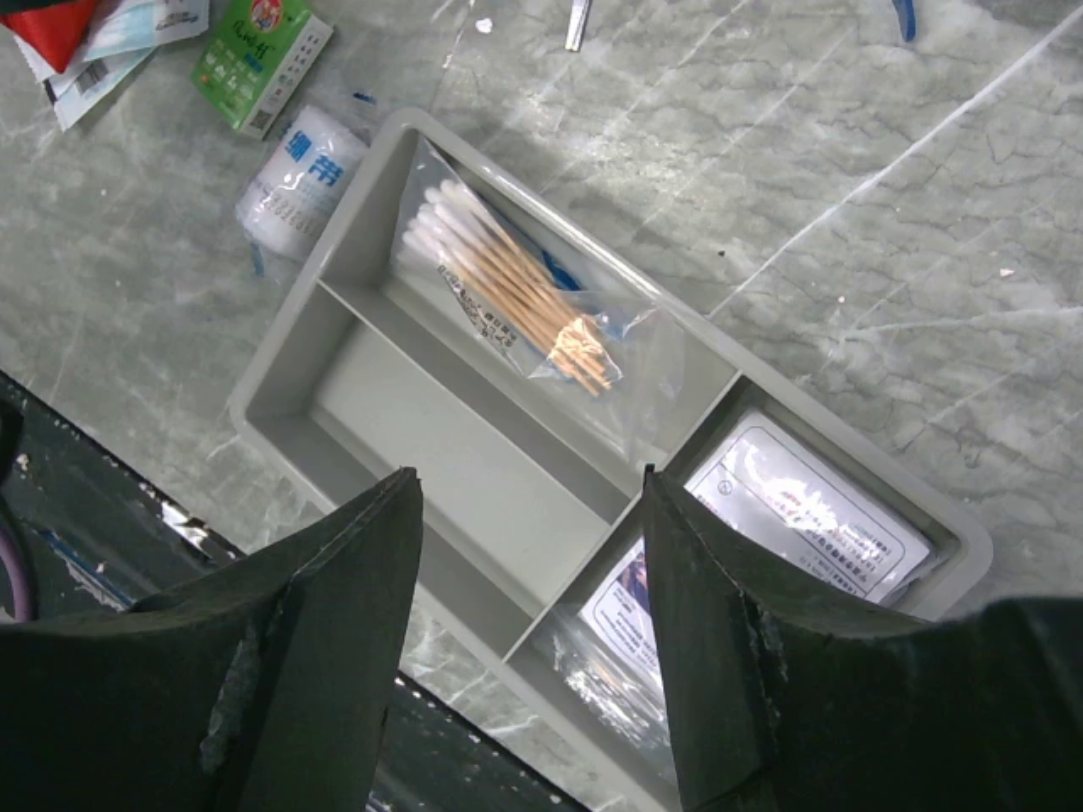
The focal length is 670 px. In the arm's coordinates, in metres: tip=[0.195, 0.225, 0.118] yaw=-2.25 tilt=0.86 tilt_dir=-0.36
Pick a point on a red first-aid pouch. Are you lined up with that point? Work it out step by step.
Red first-aid pouch: at (54, 29)
Going straight down, the gripper lands at: (639, 432)
Gap right in the picture: about -0.256 m
Gap up in the picture: about 0.172 m
Picture right, in the arm's axes = (cos(yaw), sin(yaw)) = (cos(-2.25), sin(-2.25)) = (-0.628, -0.778)
Picture up, in the arm's axes = (-sin(yaw), cos(yaw)) = (0.778, -0.628)
Move = gap right * picture right + gap up * picture up = -0.256 * (-0.628, -0.778) + 0.172 * (0.778, -0.628) = (0.295, 0.091) m
Target = tip + move = (0.195, 0.225) + (0.295, 0.091) = (0.490, 0.316) m
Distance to move = sqrt(0.295^2 + 0.091^2) = 0.309 m
Lined up (within 0.02 m)? 0.309 >= 0.02, so no
